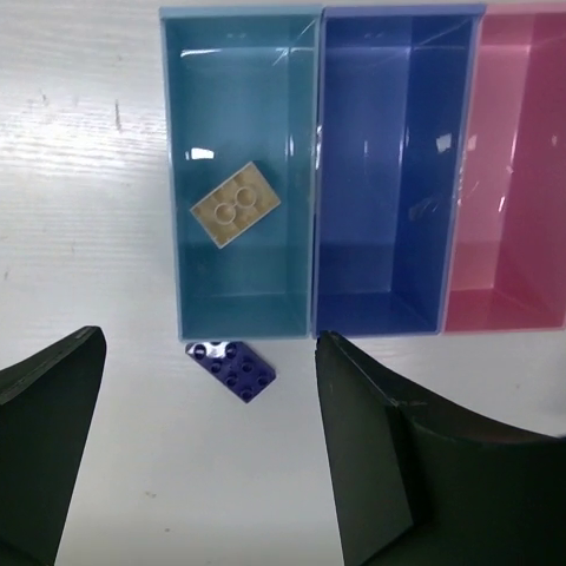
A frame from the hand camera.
With pixel columns counted from the left edge, is the darker blue bin at column 396, row 64's column minus the centre column negative or positive? positive
With the camera held level facing north, which way from centre lies the wider pink bin at column 527, row 195, east or west? east
